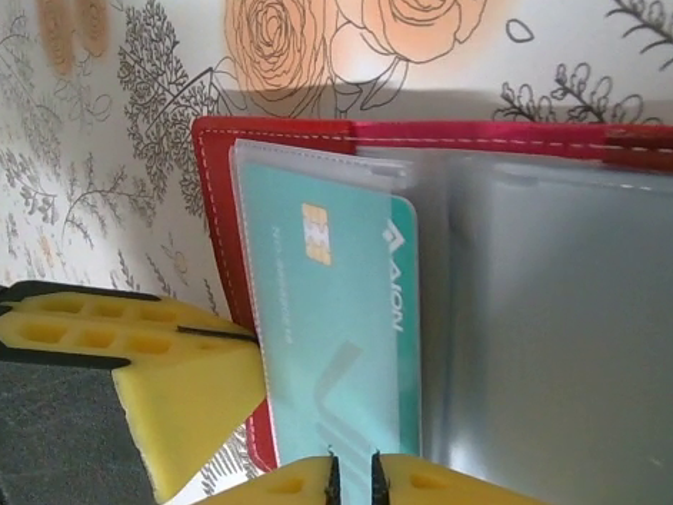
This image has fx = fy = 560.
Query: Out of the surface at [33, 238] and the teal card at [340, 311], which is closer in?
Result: The teal card at [340, 311]
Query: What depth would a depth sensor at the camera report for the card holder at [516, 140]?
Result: Approx. 8.3 cm
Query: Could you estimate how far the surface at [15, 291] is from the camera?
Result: Approx. 15.2 cm
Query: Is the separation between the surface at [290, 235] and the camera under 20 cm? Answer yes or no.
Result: Yes
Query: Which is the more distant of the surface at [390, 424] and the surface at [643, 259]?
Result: The surface at [390, 424]
